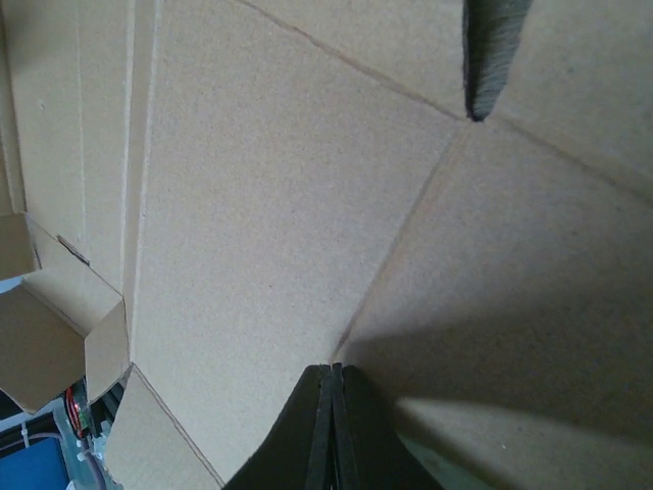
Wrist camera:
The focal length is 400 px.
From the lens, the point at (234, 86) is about 3.8 in away.
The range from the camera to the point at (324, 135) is 3.2 in.
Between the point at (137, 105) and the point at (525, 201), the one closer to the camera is the point at (525, 201).
